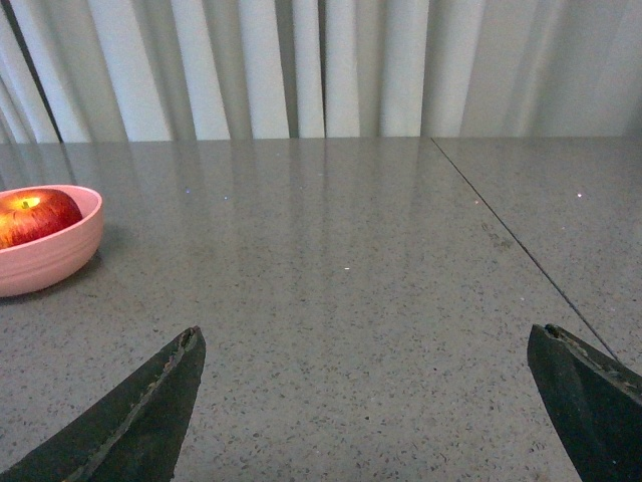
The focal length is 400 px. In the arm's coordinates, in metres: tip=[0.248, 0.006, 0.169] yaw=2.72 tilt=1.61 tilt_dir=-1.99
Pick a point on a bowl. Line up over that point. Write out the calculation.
Bowl: pixel (34, 265)
Where the gripper would land: below the image
Offset right in the image ≈ -0.225 m
Offset up in the image ≈ 0.173 m
Image right, in the arm's axes = (cos(yaw), sin(yaw)) = (cos(2.72), sin(2.72)) = (-0.912, 0.409)
Image up, in the arm's axes = (-sin(yaw), cos(yaw)) = (-0.409, -0.912)
Move = offset right × image right + offset up × image up = -0.225 × (-0.912, 0.409) + 0.173 × (-0.409, -0.912) = (0.134, -0.250) m
Goal = tip + move = (0.248, 0.006) + (0.134, -0.250) = (0.382, -0.244) m
Length of the move = √(0.134² + (-0.250)²) = 0.284 m
Already lined up (within 0.02 m)? 0.284 ≥ 0.02, so no
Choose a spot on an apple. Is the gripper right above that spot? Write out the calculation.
Apple: pixel (32, 213)
Where the gripper would land: below the image
Offset right in the image ≈ -0.254 m
Offset up in the image ≈ 0.226 m
Image right, in the arm's axes = (cos(yaw), sin(yaw)) = (cos(2.72), sin(2.72)) = (-0.912, 0.409)
Image up, in the arm's axes = (-sin(yaw), cos(yaw)) = (-0.409, -0.912)
Move = offset right × image right + offset up × image up = -0.254 × (-0.912, 0.409) + 0.226 × (-0.409, -0.912) = (0.139, -0.310) m
Goal = tip + move = (0.248, 0.006) + (0.139, -0.310) = (0.387, -0.304) m
Length of the move = √(0.139² + (-0.310)²) = 0.340 m
Lined up (within 0.02 m)? 0.340 ≥ 0.02, so no
